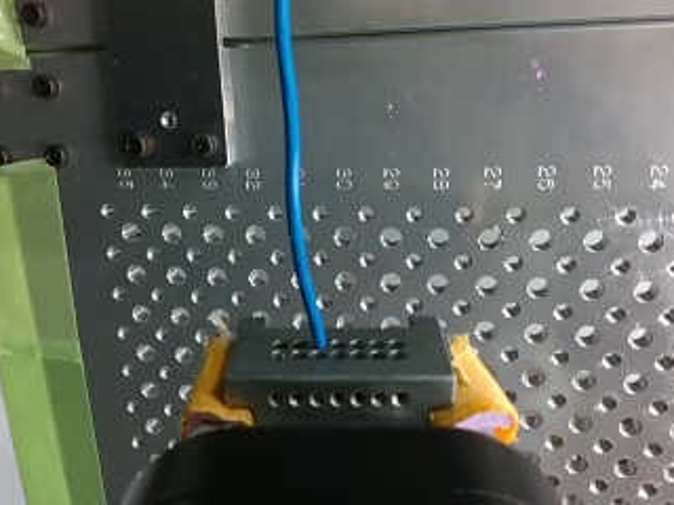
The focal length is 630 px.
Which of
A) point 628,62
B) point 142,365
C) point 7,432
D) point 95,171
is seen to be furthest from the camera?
point 7,432

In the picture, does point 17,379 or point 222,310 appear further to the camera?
point 17,379

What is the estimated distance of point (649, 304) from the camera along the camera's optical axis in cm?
25.4

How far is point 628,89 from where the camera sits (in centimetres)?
23.6

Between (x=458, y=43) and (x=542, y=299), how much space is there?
107 millimetres

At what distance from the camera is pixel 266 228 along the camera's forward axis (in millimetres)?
277

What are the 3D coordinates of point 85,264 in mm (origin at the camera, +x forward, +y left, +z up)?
(300, 120, -6)

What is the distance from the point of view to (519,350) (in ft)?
0.883

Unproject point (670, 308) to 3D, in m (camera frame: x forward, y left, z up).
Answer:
(0.253, -0.132, -0.022)

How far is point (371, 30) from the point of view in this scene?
0.248 m

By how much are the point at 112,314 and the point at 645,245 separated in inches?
9.32

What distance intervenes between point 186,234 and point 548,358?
167 millimetres

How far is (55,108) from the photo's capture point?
11.10 inches

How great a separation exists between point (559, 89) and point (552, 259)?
0.217ft

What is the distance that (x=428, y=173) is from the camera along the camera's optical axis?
0.846ft

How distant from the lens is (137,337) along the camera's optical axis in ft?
1.001

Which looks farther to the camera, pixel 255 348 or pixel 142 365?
pixel 142 365

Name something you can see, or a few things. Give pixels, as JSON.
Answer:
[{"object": "blue cable", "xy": [291, 158]}]
